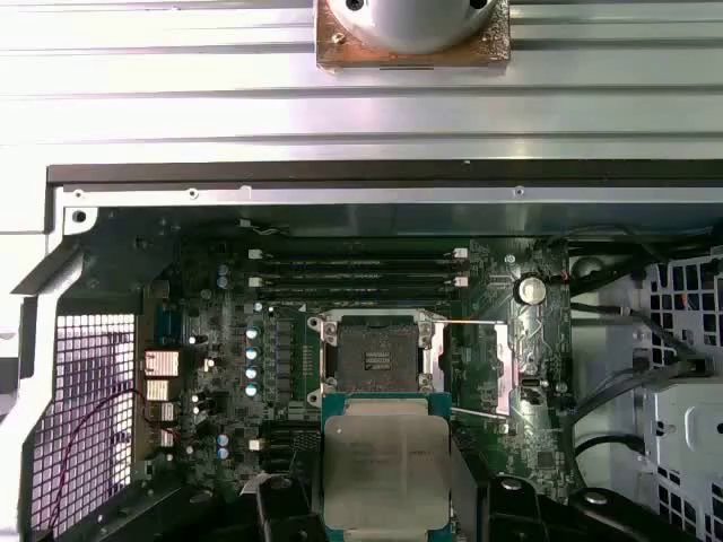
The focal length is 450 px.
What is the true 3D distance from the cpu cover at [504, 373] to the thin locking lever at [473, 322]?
56 mm or so.
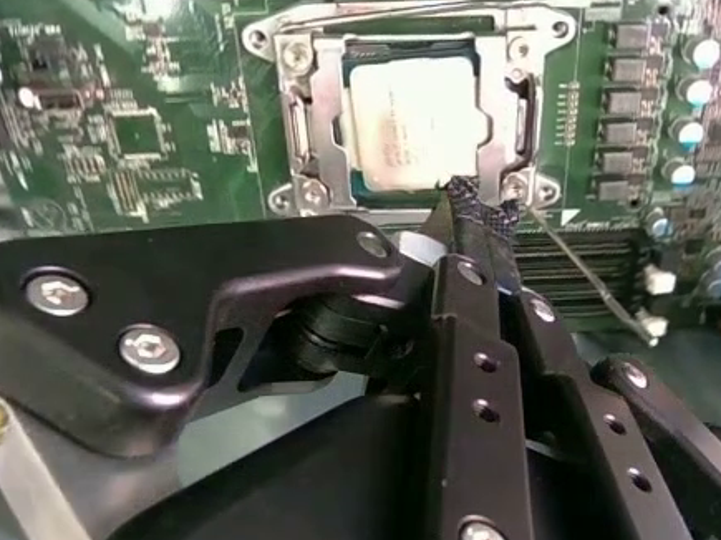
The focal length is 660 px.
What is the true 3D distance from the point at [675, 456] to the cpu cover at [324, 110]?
151 mm or so.
